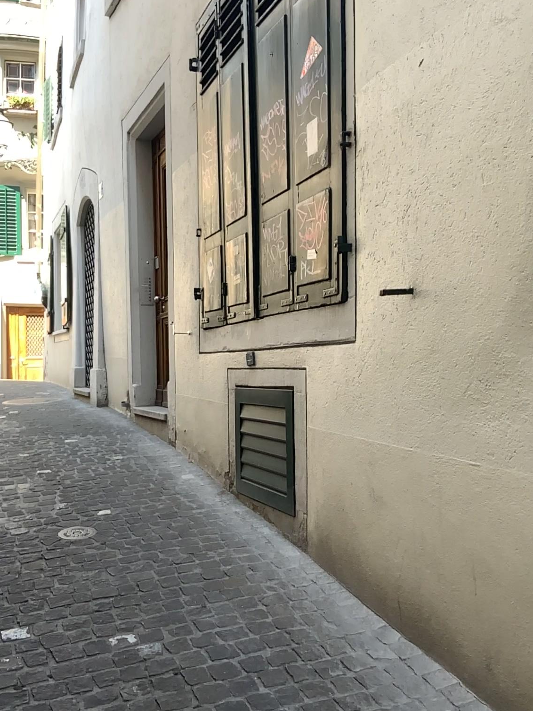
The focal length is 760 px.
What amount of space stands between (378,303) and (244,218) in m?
1.56

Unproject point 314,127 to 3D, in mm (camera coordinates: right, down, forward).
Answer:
(215, -1015, 3379)

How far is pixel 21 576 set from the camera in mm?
3280

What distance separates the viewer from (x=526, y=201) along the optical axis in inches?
82.8

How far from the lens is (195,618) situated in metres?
2.88

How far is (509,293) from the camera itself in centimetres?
219

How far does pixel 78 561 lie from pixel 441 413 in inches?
73.8

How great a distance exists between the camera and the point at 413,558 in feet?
8.84

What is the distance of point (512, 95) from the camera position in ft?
7.04

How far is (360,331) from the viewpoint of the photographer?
3012mm

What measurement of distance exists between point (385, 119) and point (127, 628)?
6.90 feet

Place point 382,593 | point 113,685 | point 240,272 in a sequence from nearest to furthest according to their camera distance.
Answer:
1. point 113,685
2. point 382,593
3. point 240,272

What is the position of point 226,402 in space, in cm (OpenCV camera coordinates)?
(-24, 29, 460)

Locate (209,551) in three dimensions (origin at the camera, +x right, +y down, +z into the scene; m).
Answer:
(-0.27, 0.93, 3.58)

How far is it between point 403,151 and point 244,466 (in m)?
2.19

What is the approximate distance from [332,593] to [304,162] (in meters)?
1.90

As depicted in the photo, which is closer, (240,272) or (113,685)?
(113,685)

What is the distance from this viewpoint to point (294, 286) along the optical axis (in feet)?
11.9

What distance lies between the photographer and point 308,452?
3529mm

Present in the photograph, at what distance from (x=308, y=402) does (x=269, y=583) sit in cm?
83

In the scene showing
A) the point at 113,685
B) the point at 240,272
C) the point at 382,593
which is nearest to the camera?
the point at 113,685
